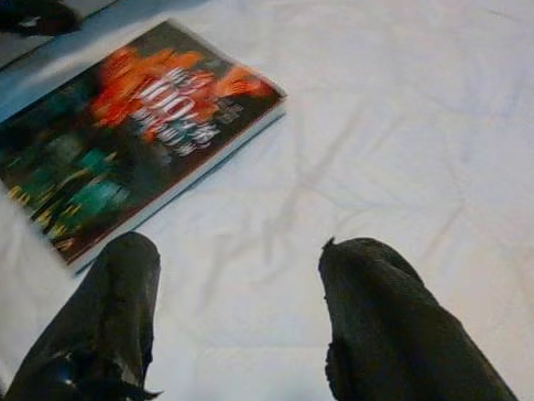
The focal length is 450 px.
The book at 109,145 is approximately 190mm in width.
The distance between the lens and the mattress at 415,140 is 322mm.
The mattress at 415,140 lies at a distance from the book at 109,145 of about 222mm.
